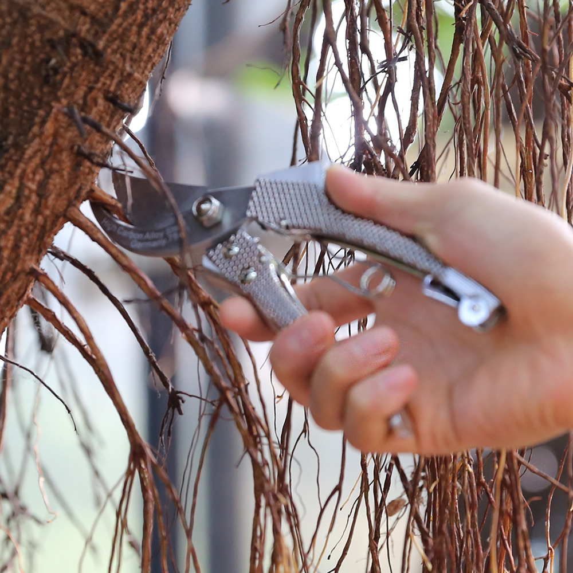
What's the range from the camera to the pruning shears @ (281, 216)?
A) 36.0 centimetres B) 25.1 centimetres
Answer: A) 36.0 centimetres
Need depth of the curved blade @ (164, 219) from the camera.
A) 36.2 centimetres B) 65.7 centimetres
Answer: A) 36.2 centimetres
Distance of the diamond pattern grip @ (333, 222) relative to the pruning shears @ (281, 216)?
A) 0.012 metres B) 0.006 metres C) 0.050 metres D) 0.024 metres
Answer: D) 0.024 metres
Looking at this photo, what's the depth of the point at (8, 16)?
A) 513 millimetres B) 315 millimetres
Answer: B) 315 millimetres
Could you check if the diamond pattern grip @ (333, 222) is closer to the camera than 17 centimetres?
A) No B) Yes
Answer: A) No
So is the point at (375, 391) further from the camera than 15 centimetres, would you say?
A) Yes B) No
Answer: A) Yes
